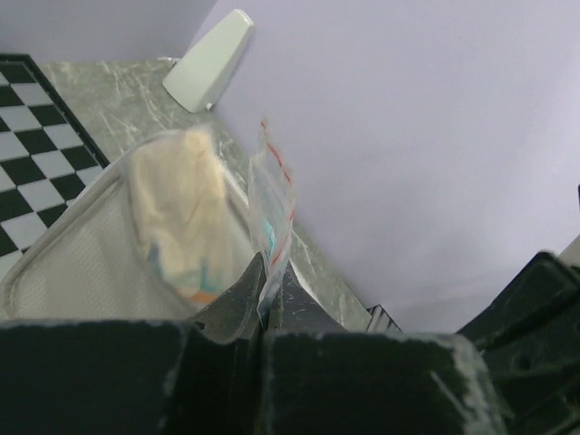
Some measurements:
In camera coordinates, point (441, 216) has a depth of 26.2 inches.
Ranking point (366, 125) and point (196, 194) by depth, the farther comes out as point (366, 125).
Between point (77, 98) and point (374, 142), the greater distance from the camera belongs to point (374, 142).
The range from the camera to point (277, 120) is 28.9 inches.
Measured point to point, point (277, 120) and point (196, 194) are 21.5 inches apart.
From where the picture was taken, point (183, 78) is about 26.6 inches away.
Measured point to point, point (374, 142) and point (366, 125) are 1.4 inches apart.
